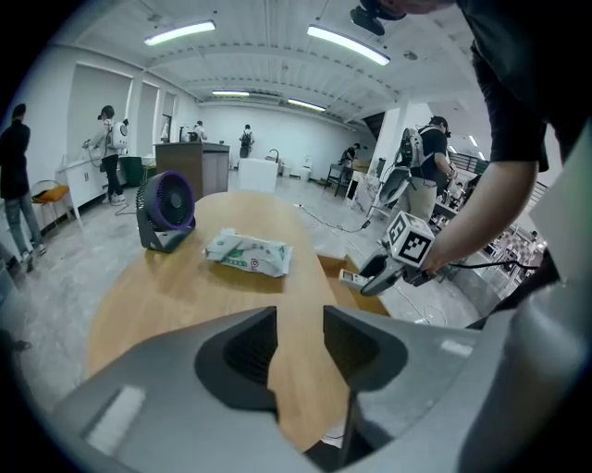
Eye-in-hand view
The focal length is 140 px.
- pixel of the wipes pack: <248, 253>
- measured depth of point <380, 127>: 11 feet.
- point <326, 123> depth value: 13 feet.
